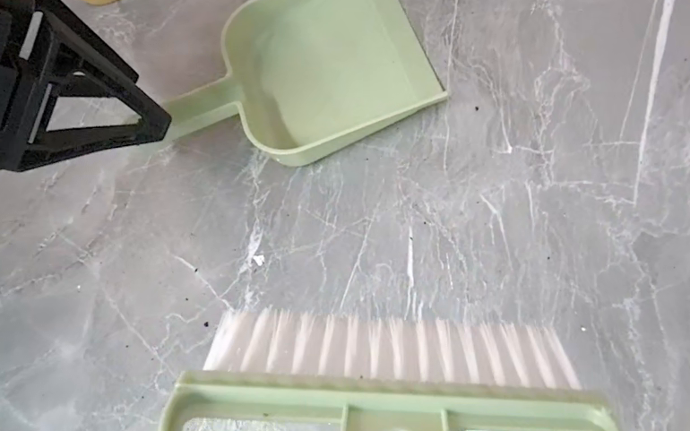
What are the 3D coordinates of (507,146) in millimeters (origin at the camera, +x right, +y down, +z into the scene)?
(90, -34, 326)

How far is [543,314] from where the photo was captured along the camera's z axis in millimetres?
282

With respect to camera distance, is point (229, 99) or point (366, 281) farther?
point (229, 99)

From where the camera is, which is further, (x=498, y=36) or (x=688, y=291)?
(x=498, y=36)

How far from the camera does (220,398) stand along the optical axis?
0.443 ft

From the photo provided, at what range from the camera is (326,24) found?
1.334ft

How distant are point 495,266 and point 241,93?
189 mm

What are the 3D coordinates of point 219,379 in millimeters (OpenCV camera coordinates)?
(-28, 35, 137)

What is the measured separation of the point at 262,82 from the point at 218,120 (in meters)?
0.045

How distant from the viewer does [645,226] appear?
11.06 inches

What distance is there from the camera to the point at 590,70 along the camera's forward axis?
1.066 ft

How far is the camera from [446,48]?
1.203 ft

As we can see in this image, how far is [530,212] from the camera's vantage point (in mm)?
305

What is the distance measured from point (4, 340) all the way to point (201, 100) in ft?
0.631

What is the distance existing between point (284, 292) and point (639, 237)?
0.617ft

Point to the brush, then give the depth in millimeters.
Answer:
[379, 406], 133 millimeters

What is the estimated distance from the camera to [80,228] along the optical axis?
16.44 inches
